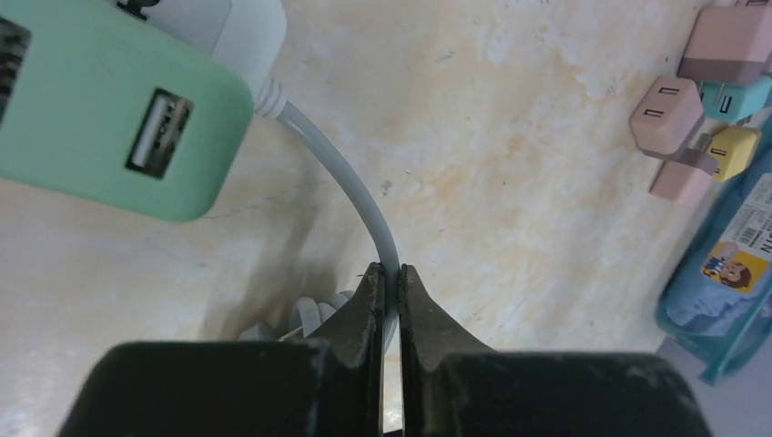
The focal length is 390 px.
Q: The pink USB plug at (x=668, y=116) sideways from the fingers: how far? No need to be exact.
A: right: 183 mm
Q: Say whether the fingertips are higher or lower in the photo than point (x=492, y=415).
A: higher
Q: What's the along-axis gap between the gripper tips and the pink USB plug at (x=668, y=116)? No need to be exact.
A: 137 mm
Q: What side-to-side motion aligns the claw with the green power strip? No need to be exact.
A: left: 45 mm
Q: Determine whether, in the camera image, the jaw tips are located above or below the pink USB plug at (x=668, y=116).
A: below
